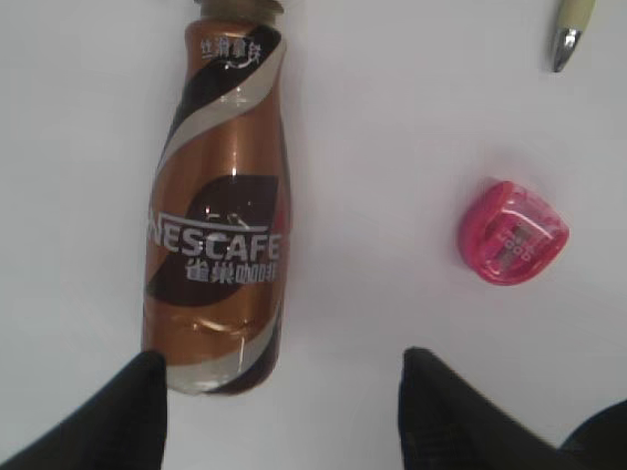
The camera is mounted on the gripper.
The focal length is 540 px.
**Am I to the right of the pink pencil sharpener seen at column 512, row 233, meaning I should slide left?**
nope

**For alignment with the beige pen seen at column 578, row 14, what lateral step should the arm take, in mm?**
Best guess: 117 mm to the right.

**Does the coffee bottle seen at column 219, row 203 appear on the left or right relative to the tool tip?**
Left, no doubt.

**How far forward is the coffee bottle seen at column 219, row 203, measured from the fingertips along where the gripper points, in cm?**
Still 8.0 cm.

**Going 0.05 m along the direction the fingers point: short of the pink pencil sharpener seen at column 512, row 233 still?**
yep

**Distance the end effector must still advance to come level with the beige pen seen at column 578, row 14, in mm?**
That'd be 133 mm.

